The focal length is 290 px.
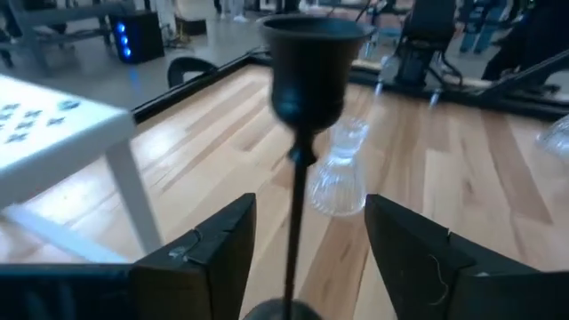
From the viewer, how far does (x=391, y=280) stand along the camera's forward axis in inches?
3.39

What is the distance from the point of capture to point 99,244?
26.0cm

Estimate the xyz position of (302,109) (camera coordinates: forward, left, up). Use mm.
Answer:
(83, -5, 15)

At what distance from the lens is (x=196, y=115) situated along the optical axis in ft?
1.56

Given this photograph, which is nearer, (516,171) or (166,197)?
(166,197)

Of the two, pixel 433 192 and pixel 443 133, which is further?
pixel 443 133

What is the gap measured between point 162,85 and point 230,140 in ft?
9.21

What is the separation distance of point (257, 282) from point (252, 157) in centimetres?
18.1

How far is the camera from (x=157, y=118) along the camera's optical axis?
1.508 ft

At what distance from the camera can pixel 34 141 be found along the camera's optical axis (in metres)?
0.12

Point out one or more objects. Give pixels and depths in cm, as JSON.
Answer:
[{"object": "black candle holder", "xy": [307, 80], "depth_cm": 7.8}, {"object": "table", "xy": [462, 160], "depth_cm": 40.4}]

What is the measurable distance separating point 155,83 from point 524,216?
3.17 m

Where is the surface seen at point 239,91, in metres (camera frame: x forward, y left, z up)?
(0.564, 0.092, 0.139)

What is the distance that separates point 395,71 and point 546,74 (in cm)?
25.2

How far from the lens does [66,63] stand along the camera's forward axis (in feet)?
10.40

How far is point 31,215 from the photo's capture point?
28.0 cm

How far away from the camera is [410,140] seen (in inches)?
17.38

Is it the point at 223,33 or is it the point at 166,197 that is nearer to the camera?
the point at 166,197
